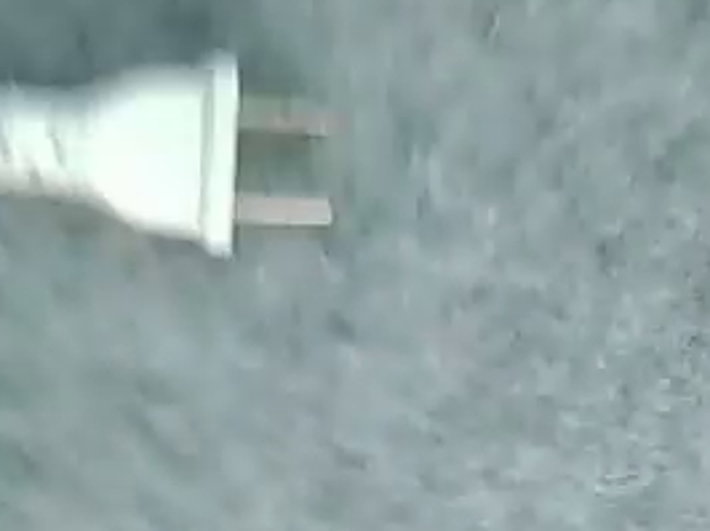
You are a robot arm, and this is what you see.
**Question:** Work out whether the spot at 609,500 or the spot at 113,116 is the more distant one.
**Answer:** the spot at 609,500

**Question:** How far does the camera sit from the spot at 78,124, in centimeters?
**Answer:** 17.5 cm

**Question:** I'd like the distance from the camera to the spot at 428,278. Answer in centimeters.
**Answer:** 19.1 cm

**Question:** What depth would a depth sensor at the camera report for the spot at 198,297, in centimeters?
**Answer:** 18.8 cm

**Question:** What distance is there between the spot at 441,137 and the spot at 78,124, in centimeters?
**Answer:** 5.4 cm

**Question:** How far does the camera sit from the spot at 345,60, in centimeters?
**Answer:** 18.2 cm

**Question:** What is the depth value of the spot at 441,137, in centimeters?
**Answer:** 18.6 cm

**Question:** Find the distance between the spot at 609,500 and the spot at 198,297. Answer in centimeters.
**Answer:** 7.7 cm

